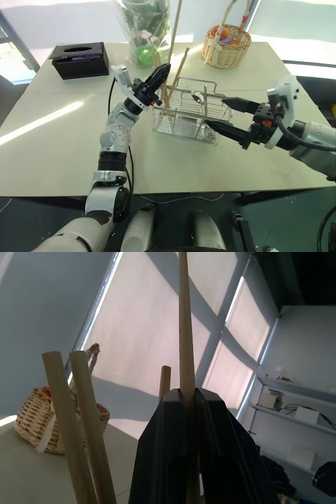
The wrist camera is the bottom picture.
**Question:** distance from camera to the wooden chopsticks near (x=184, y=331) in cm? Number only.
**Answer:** 10.0

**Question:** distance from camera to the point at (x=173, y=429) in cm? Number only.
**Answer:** 6.4

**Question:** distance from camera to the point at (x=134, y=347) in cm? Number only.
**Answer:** 116.0

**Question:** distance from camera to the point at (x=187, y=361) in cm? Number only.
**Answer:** 9.6

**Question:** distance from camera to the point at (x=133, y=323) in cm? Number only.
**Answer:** 110.9

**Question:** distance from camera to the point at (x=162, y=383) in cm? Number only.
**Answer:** 15.2

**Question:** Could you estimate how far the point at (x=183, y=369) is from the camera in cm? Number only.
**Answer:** 9.4

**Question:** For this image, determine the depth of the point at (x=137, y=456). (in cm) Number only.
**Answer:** 6.4

